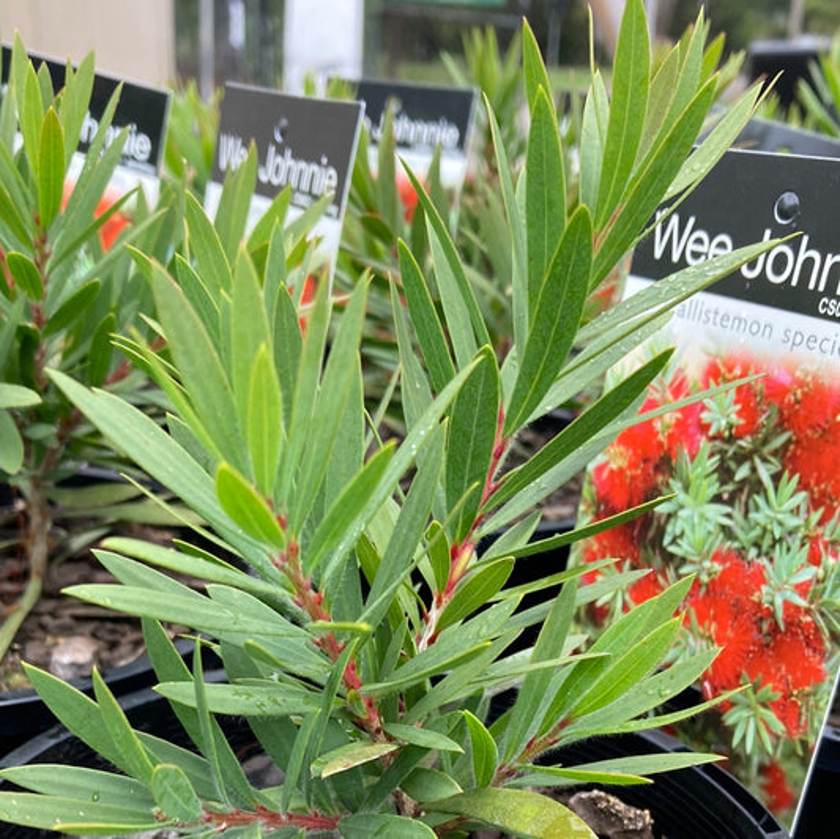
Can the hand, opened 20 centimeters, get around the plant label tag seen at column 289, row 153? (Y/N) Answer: Y
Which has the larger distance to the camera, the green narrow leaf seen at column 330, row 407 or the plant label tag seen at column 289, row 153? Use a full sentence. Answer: Checking the green narrow leaf seen at column 330, row 407 against the plant label tag seen at column 289, row 153, the farther from the camera turns out to be the plant label tag.
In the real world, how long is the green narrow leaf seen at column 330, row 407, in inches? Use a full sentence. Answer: The overall length of the green narrow leaf seen at column 330, row 407 works out to 2.6 inches.
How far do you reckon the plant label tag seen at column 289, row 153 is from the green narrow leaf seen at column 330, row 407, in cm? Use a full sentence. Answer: The estimated distance from the green narrow leaf seen at column 330, row 407 to the plant label tag seen at column 289, row 153 is 37.5 centimeters.
